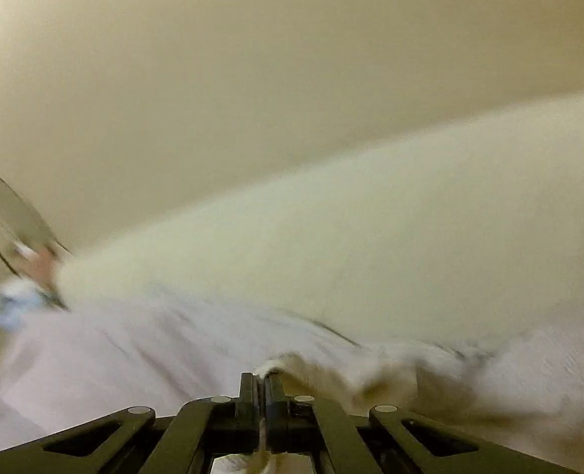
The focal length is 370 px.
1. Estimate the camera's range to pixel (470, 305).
about 12.7 inches
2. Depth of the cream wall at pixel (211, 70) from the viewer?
about 17.0 inches
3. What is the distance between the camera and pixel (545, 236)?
about 10.7 inches
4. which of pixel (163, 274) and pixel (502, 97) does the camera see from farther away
pixel (163, 274)
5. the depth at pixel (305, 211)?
about 16.9 inches
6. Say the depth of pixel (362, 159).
about 15.4 inches
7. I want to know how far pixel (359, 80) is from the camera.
about 14.9 inches
